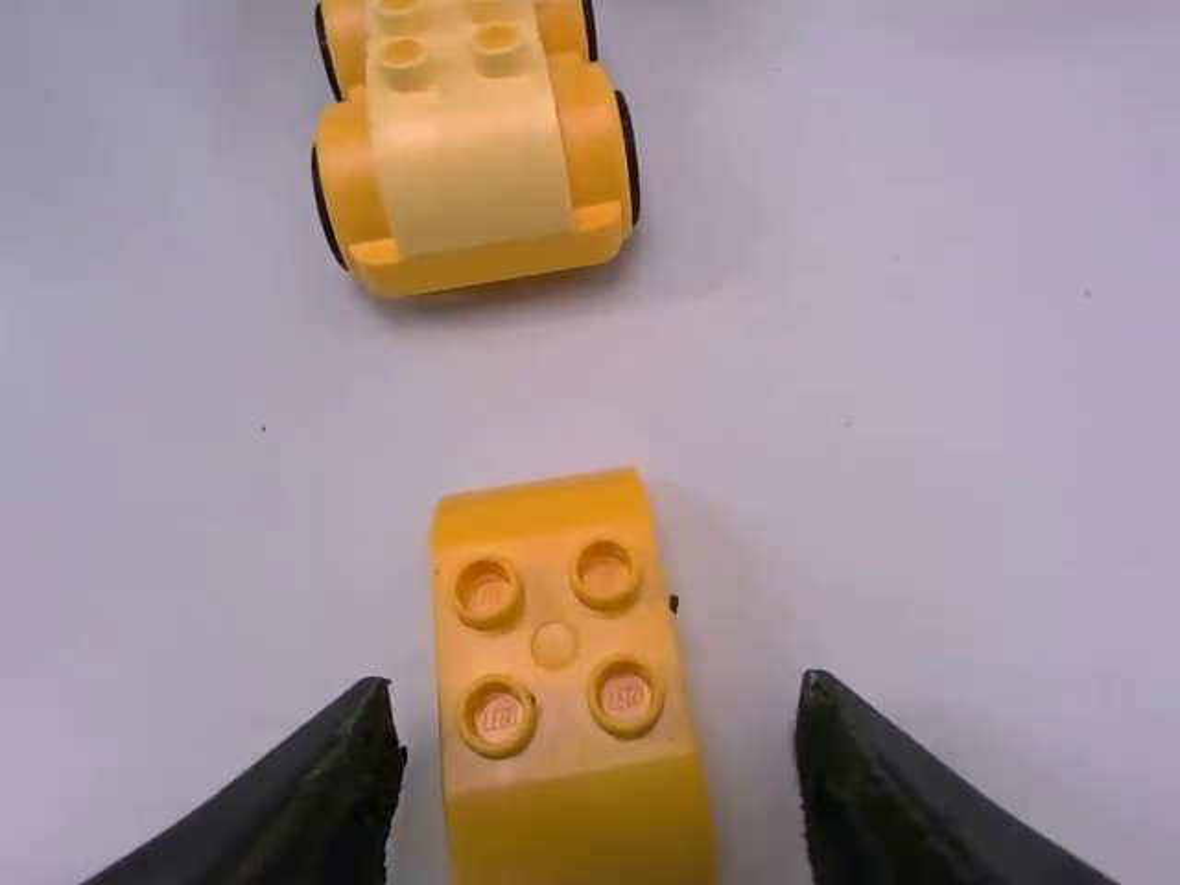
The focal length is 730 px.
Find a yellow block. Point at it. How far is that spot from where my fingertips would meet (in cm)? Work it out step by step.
Where the fingertips would meet: pixel (597, 716), depth ~ 9.5 cm
Yellow block: pixel (572, 755), depth ~ 8.4 cm
Ahead = object depth - fingertip depth = 8.4 - 9.5 = -1.1 cm
Right of the fingertips ~ -0.3 cm
Down from the fingertips ~ 0.1 cm
Total distance = sqrt(ahead**2 + right**2 + down**2) = sqrt((-1.1)**2 + (-0.3)**2 + 0.1**2) = 1.1 cm
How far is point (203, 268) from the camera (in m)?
0.158
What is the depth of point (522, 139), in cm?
12.1
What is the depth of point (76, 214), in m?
0.169
